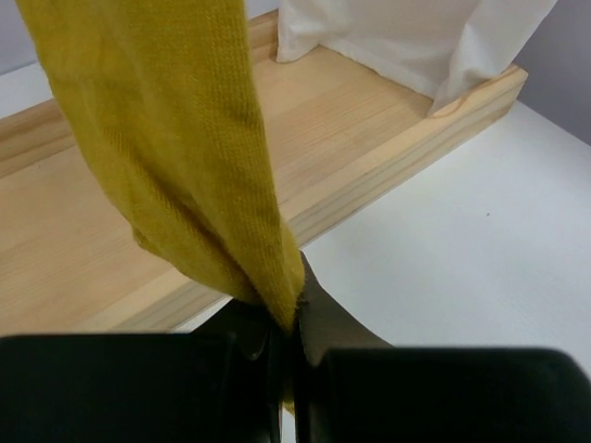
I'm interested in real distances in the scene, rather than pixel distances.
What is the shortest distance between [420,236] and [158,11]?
1.052ft

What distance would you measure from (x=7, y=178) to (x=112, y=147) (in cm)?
36.0

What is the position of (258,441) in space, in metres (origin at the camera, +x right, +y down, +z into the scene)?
(-0.006, 0.033, 0.064)

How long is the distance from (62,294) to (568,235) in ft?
1.35

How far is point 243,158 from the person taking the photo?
73 millimetres

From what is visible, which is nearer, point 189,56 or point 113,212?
point 189,56

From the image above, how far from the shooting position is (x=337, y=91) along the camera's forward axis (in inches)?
17.81

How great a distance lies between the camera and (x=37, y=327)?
0.992 ft

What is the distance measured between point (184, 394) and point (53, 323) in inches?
12.85

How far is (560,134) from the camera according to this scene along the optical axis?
425 mm

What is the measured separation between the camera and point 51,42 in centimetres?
9.7

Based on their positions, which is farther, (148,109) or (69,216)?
(69,216)

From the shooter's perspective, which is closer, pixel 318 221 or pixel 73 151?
pixel 318 221

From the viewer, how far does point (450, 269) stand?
0.34m

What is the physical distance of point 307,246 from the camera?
1.143 feet

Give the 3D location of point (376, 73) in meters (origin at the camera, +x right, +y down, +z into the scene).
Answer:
(0.091, -0.166, 0.471)

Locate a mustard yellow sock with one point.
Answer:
[164,131]

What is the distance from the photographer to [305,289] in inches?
4.15
